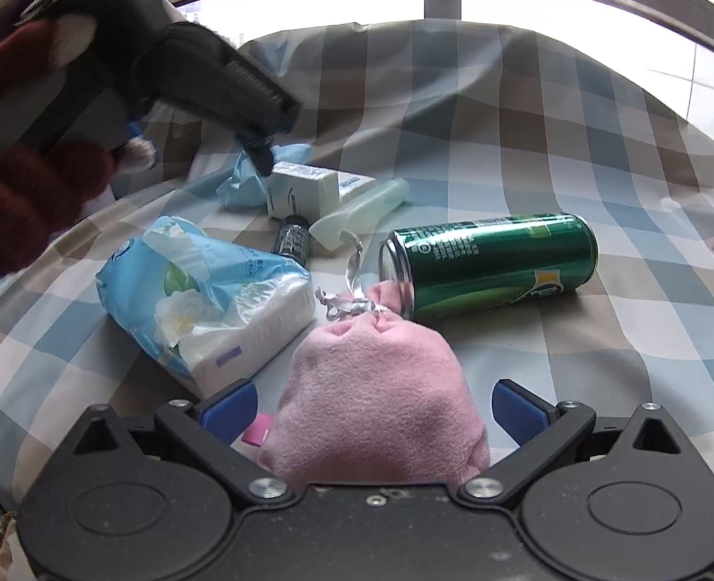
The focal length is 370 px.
pixel (x=229, y=338)-pixel (x=550, y=276) closer to camera: Pixel (x=229, y=338).
spatial distance pixel (x=156, y=331) to pixel (x=158, y=397): 0.042 m.
pixel (x=156, y=331)/pixel (x=581, y=246) farther from lens: Pixel (x=581, y=246).
camera depth of pixel (x=158, y=397): 0.180 m.
pixel (x=563, y=132) camera distance: 0.389 m.
depth of pixel (x=433, y=152): 0.404 m.
line length pixel (x=433, y=152) to pixel (x=550, y=276): 0.253 m.
